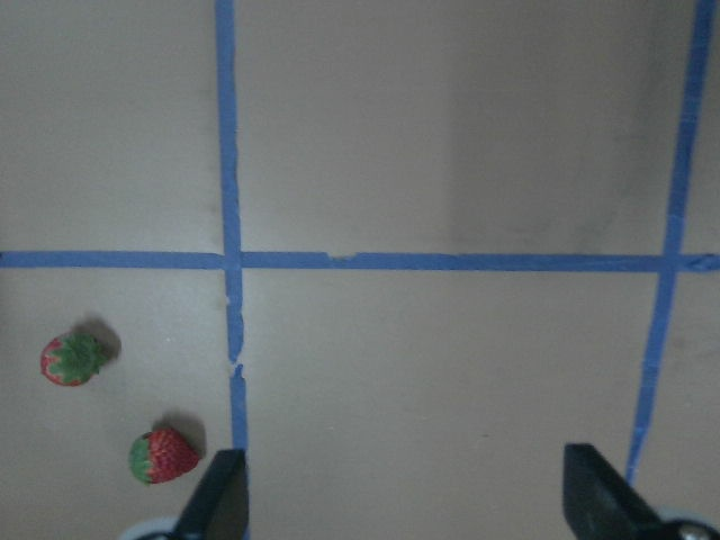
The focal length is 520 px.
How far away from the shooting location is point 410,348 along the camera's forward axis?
305 millimetres

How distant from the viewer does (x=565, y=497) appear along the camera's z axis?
145mm

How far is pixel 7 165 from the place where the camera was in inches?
11.45

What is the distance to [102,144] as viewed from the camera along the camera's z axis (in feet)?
0.936

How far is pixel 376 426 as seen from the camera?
1.041 ft

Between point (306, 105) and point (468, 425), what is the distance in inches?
8.15

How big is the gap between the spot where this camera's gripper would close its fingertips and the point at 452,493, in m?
0.188

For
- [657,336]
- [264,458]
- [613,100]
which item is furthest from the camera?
[264,458]

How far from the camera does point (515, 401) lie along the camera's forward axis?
1.016ft

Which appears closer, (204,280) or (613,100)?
(613,100)

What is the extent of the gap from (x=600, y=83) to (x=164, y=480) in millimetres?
328

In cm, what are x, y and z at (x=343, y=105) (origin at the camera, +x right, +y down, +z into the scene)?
(-1.0, -8.8, 27.5)

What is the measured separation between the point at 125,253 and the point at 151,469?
12.6cm

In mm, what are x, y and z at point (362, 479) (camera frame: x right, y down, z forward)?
(1, 129, 326)

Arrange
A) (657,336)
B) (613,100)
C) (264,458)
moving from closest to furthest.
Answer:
(613,100), (657,336), (264,458)

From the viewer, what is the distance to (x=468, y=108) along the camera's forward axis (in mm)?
273

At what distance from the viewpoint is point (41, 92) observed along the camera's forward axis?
28.1 cm

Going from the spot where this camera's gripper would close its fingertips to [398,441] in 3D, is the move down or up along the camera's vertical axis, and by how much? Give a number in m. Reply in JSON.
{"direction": "down", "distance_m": 0.045}

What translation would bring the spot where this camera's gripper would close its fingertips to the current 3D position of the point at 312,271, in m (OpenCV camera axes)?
(-0.040, -0.058, 0.136)

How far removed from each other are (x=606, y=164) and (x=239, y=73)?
7.87 inches

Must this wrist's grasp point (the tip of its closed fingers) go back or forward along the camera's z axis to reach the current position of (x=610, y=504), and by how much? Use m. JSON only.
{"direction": "back", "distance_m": 0.043}

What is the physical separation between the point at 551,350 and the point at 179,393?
22.3 cm

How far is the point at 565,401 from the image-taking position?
12.14 inches

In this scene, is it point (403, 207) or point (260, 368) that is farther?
point (260, 368)

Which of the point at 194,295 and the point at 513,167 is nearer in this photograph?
the point at 513,167

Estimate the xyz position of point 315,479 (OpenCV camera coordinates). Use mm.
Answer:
(-29, 130, 327)

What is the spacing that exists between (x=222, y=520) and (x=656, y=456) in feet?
0.950
